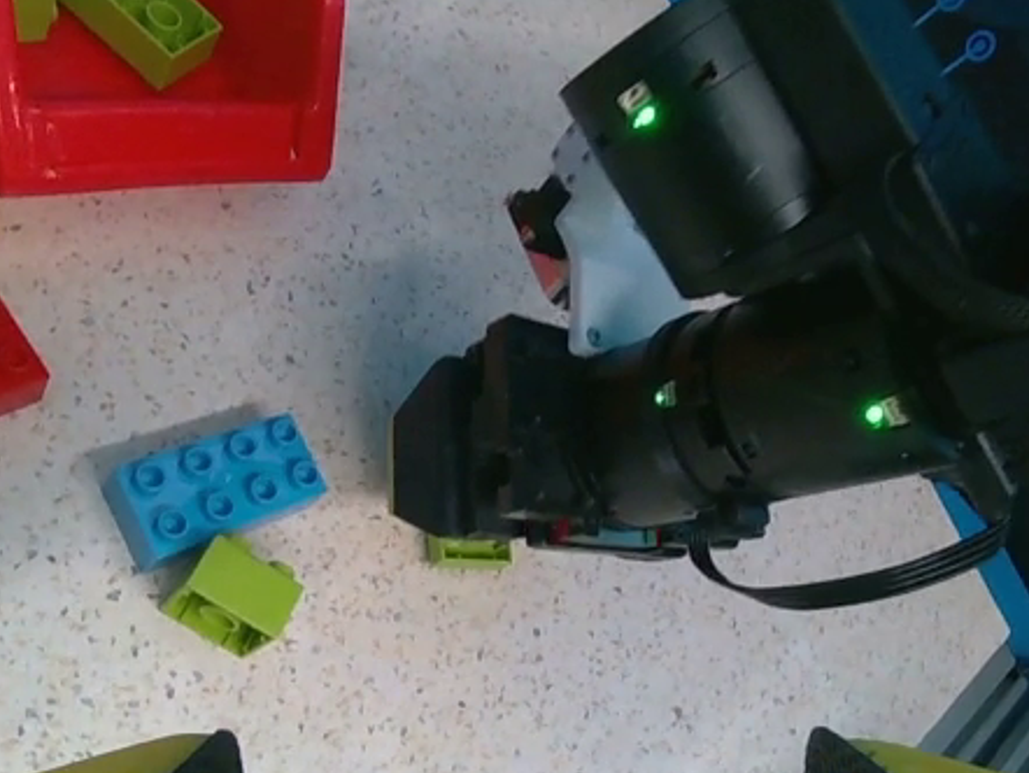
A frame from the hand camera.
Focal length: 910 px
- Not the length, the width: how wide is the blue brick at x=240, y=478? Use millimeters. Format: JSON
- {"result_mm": 30}
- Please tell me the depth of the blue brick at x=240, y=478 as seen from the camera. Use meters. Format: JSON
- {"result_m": 0.296}
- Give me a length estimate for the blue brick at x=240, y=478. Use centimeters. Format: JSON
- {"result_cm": 6.4}
